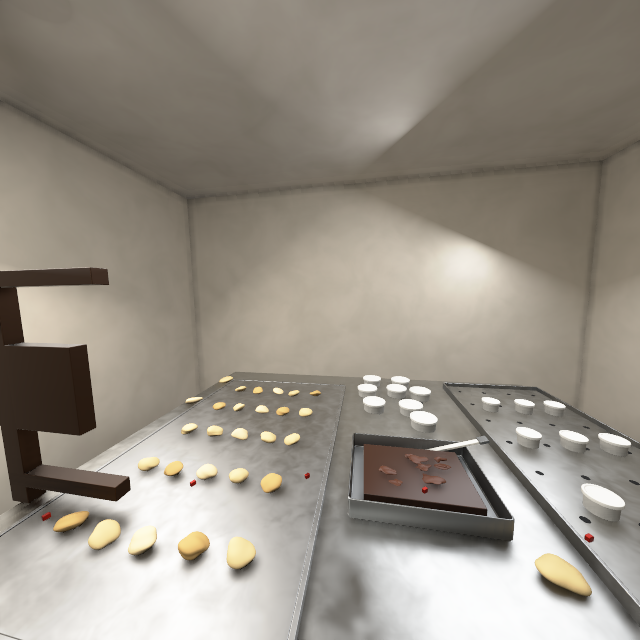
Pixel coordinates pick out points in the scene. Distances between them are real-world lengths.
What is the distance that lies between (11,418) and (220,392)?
804 mm

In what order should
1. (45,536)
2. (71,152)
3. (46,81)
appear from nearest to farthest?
(45,536), (46,81), (71,152)

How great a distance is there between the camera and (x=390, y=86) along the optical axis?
1044mm

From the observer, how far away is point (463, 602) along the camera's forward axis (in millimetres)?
451

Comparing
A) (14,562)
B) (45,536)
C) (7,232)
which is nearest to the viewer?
(14,562)

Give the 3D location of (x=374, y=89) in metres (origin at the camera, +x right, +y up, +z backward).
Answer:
(0.237, 1.001, -1.059)

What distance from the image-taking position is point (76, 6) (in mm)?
741

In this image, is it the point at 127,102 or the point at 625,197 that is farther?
the point at 625,197

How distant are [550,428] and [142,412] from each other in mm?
2391

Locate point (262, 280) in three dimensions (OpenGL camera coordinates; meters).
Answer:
(-0.516, 0.354, -2.187)

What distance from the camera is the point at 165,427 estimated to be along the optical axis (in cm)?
103.8

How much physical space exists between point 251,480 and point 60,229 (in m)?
1.629

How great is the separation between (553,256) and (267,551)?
2.403m

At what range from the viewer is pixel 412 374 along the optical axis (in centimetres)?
204.3

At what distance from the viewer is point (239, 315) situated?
226.3 centimetres

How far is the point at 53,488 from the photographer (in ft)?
2.155

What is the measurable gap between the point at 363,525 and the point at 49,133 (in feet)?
7.217

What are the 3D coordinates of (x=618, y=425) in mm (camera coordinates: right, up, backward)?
(1904, -673, -1555)

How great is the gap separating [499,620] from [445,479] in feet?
0.924

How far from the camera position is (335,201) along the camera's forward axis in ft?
6.572

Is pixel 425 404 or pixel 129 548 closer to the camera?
pixel 129 548

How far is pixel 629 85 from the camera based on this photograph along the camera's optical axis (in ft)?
3.468

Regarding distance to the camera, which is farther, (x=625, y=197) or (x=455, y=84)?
(x=625, y=197)
